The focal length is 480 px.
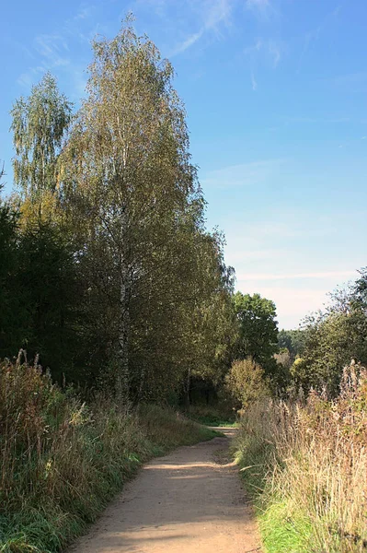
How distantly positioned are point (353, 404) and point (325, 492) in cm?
103

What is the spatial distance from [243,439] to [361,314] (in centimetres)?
1166

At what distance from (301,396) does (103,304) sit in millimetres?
9352

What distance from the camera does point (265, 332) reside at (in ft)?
168

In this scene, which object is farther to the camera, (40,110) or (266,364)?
(266,364)

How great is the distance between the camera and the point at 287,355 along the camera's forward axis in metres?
73.8

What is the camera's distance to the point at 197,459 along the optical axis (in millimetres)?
12867

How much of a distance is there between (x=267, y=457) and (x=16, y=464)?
4.54 meters

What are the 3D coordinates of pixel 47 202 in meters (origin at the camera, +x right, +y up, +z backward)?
(-5.98, 3.25, -21.30)

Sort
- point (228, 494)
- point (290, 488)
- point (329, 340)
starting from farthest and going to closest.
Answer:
point (329, 340)
point (228, 494)
point (290, 488)

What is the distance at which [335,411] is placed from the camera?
19.1 feet

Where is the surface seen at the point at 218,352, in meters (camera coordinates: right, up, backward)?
(3.11, -6.74, -43.06)

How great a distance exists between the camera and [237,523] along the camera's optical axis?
5941mm

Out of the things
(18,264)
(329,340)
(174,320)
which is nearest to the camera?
(18,264)

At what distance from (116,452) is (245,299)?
145 ft

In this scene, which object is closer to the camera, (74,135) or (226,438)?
(74,135)

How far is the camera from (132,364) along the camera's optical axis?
672 inches

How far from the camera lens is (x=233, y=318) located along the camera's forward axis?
114ft

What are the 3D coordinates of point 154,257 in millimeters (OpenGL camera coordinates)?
(-979, 648, -16641)

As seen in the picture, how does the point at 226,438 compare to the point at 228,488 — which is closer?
the point at 228,488

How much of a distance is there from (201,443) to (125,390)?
6244mm

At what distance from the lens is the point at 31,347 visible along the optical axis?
14.1 meters

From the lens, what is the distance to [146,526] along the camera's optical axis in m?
5.78
